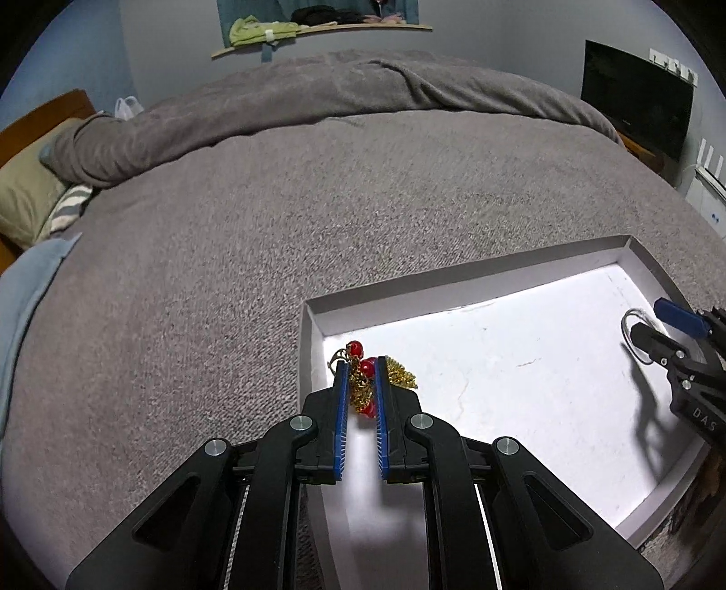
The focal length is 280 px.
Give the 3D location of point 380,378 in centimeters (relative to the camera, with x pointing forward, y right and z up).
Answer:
(10.1, 0.6, -2.9)

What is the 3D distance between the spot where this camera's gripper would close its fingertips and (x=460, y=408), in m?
0.061

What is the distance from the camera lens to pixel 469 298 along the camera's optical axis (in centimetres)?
17.8

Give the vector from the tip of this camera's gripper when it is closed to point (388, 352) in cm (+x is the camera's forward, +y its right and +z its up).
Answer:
(3.8, 1.6, 0.3)

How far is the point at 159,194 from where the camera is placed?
0.384m

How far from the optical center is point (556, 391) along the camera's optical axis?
13.5 cm

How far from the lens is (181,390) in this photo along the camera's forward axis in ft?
0.526

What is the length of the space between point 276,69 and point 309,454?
110.7 centimetres

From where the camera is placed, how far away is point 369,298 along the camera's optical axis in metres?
0.166

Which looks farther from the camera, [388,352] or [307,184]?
[307,184]

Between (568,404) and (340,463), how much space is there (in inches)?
5.80

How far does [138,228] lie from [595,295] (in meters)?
0.567

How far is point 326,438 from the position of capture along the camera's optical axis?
72 millimetres

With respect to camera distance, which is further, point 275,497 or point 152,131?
point 152,131

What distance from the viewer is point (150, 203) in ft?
1.207

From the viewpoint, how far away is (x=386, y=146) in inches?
14.89

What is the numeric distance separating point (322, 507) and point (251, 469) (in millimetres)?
57

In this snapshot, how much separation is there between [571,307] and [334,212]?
0.232m

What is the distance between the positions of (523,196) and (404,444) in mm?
310

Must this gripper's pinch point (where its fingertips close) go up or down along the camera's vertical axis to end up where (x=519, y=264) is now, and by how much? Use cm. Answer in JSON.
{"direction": "up", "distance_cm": 5.9}

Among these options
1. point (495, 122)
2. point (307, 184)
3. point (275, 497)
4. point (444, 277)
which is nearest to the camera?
point (275, 497)

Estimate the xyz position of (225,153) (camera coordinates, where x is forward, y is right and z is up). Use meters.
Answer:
(0.443, -0.268, 0.286)

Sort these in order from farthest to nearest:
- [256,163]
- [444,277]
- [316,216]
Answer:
[256,163]
[316,216]
[444,277]

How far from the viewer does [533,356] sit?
0.502ft

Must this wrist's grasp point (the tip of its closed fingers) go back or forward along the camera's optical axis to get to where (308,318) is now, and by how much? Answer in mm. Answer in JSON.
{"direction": "forward", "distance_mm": 29}

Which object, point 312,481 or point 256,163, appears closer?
point 312,481

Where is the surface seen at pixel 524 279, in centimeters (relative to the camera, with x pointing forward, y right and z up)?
(17.7, 11.5, 1.5)
